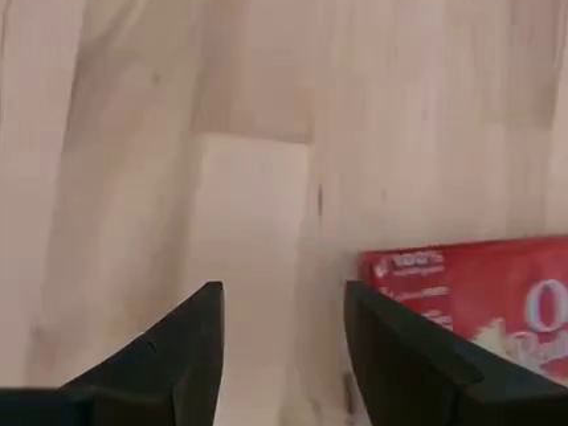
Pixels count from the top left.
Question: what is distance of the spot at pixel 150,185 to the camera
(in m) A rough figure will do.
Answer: 0.15m

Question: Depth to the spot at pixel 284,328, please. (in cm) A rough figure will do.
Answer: 15cm

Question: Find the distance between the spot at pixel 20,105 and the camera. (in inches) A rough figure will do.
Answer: 6in

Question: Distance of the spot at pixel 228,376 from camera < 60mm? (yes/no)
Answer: no

